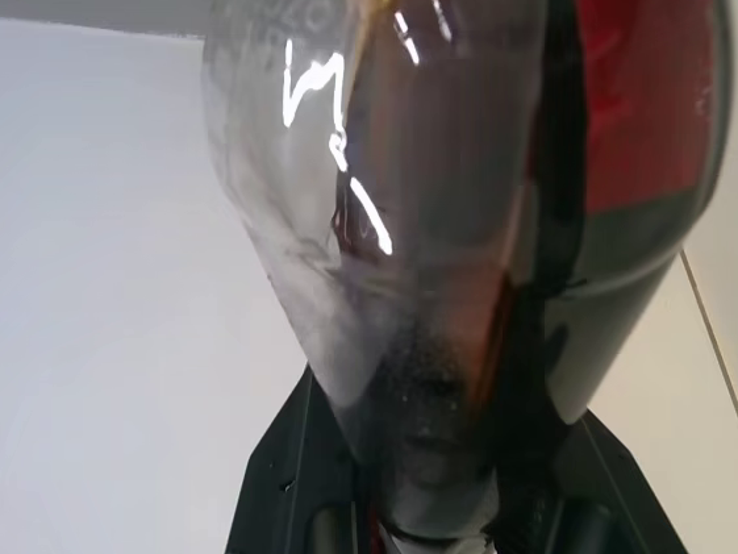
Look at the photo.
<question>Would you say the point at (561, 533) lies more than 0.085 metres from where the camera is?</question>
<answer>no</answer>
